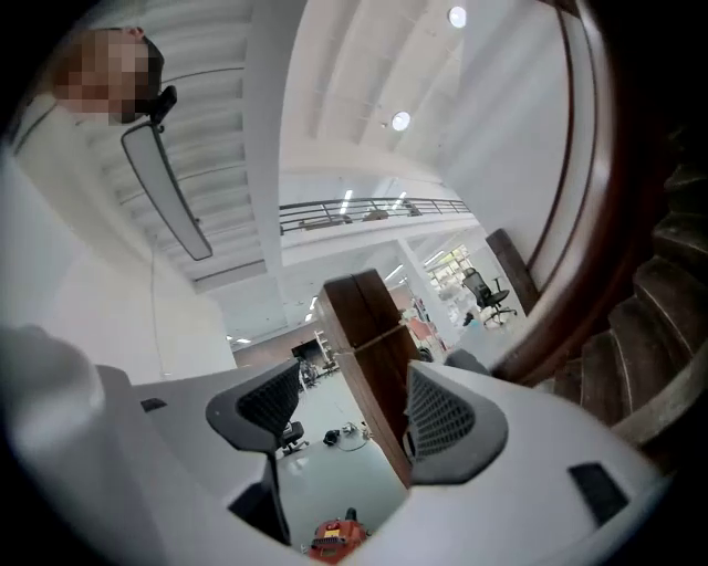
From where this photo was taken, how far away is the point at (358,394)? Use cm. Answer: Around 36.7 centimeters.
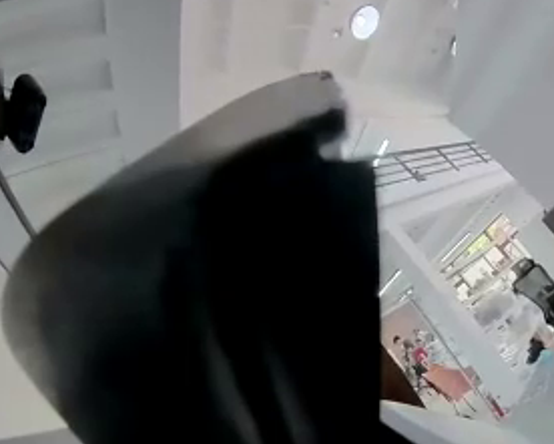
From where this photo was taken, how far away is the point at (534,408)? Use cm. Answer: Around 194.4 centimeters.
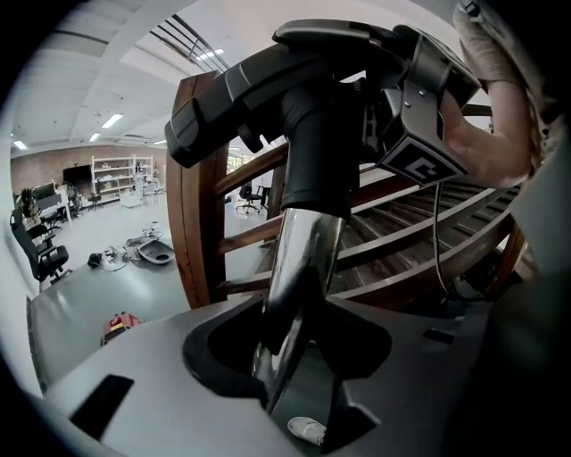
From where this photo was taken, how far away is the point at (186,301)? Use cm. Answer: Around 86.2 centimeters.
